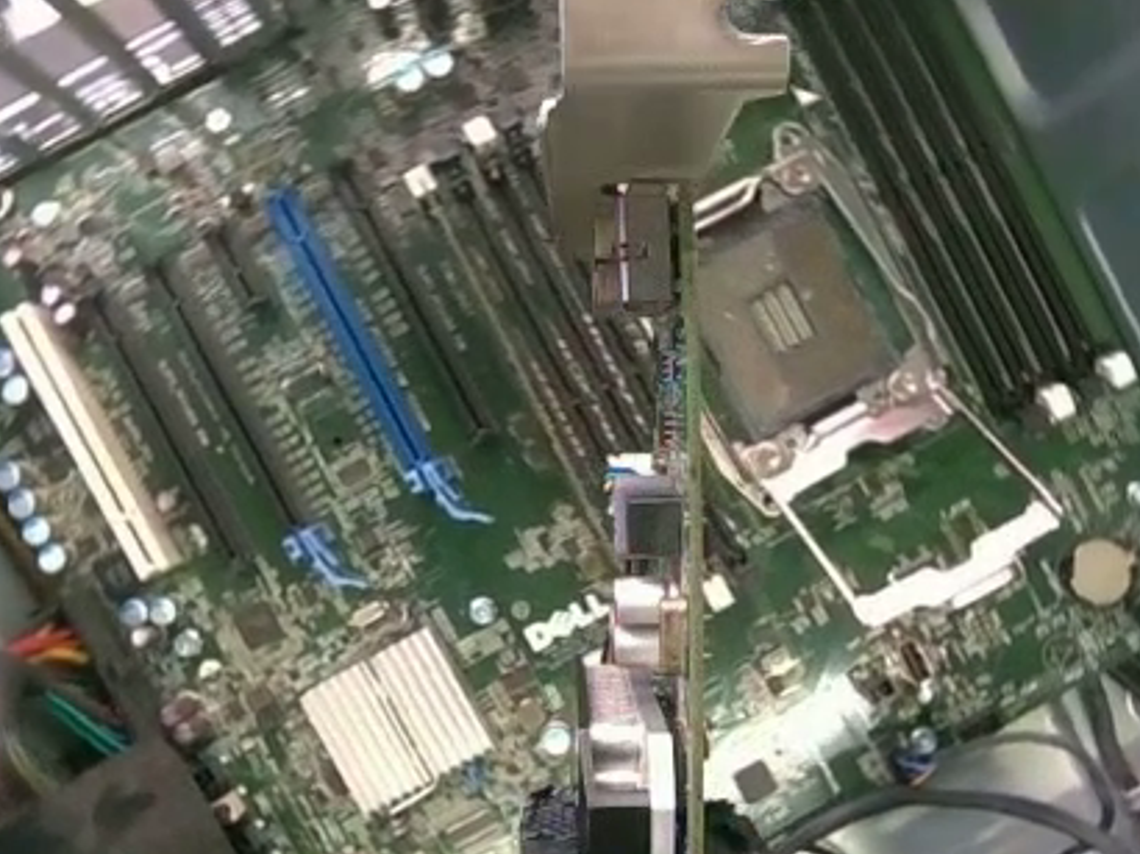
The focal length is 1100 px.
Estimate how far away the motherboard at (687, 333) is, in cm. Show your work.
Real span ~ 31.2 cm
Endpoints: (76, 627), (1031, 169)
Span in pixels = sqrt((1031 - 76)**2 + (627 - 169)**2) = 1059 px
Distance from the camera = focal length * real span / span in pixels = 1100 * 31.2 / 1059 = 32.4 cm
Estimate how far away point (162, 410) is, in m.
0.318
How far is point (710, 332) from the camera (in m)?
0.328
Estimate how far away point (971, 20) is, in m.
0.327
